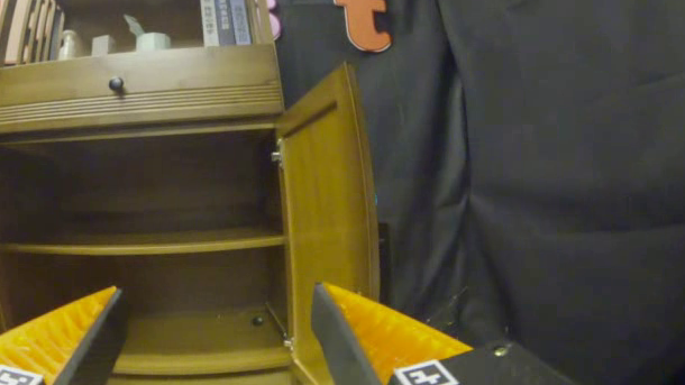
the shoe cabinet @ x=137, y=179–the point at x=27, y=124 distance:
336 mm
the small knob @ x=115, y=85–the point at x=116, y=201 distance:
376 mm
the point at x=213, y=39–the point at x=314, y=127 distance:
414 mm
